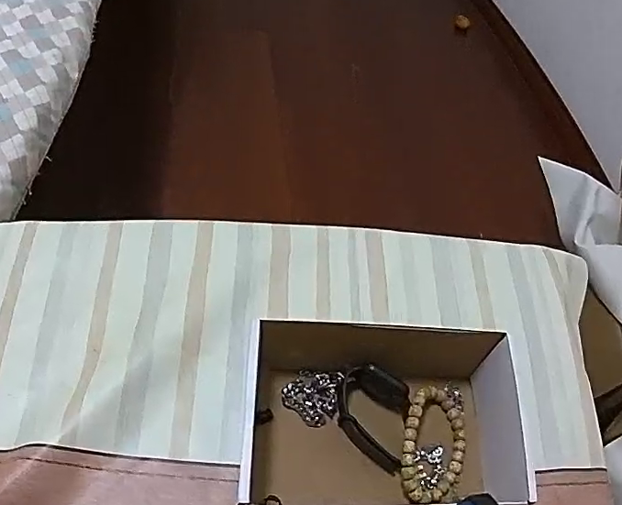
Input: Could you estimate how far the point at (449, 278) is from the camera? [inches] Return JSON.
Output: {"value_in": 19.1}
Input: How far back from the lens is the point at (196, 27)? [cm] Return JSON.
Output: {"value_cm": 151.1}
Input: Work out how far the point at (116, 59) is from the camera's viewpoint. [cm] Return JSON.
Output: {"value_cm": 138.4}
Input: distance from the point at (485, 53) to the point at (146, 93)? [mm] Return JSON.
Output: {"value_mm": 1002}
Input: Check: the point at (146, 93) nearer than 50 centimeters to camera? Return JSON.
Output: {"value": false}
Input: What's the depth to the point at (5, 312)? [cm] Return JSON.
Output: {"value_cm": 41.4}
